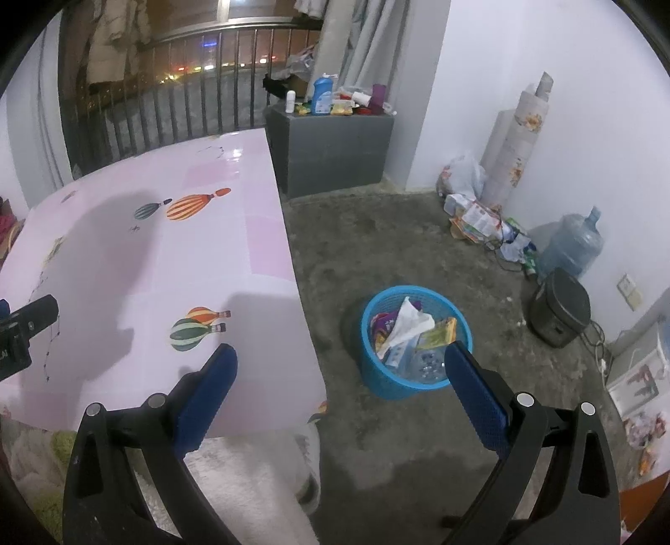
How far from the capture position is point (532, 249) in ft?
3.577

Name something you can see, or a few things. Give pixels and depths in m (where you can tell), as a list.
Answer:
- white tissue [408,325]: 0.554 m
- blue plastic basket [379,379]: 0.509 m
- black appliance [561,308]: 0.645 m
- grey cabinet [330,142]: 1.034 m
- water jug [571,245]
- pink balloon-print tablecloth [167,260]: 0.222 m

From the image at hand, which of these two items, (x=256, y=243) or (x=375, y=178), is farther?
(x=375, y=178)

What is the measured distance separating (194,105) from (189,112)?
72mm

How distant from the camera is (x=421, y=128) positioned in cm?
108.3

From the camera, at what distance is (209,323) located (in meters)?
0.185

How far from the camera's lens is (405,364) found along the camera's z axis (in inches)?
20.22

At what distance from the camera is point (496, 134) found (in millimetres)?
1161

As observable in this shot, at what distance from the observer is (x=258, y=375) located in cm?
16.8

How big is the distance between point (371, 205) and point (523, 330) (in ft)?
2.878

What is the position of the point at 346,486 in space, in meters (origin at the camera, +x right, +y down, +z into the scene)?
(0.009, 0.482, 0.449)

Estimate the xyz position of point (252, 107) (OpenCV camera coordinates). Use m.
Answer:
(-0.821, -1.534, 1.870)

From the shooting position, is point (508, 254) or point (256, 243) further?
point (508, 254)

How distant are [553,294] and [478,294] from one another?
30.6 centimetres

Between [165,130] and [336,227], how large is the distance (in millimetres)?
2046

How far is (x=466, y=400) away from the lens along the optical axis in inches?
3.15

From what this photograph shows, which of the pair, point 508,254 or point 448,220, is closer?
point 508,254

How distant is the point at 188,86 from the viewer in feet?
4.786
